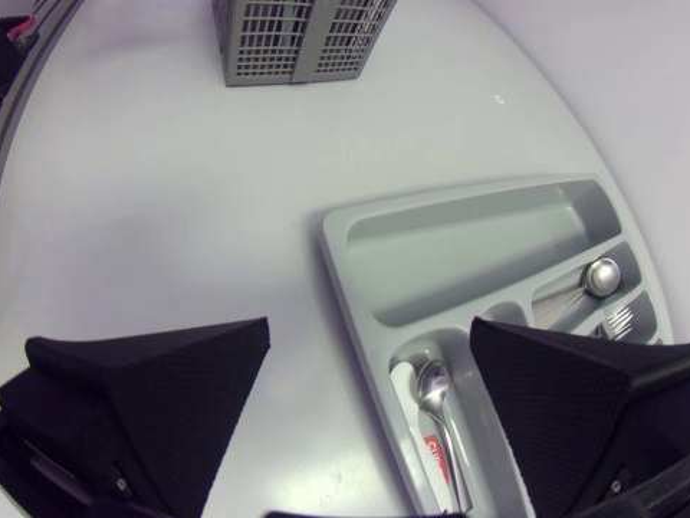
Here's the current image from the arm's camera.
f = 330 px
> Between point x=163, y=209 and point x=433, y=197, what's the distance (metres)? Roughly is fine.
0.19
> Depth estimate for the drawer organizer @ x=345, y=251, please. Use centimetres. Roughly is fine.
20
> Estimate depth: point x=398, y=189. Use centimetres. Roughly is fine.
27
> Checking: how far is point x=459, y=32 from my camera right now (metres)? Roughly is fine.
0.47
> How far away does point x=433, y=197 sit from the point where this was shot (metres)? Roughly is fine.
0.22
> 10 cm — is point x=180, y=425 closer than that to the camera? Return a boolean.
True
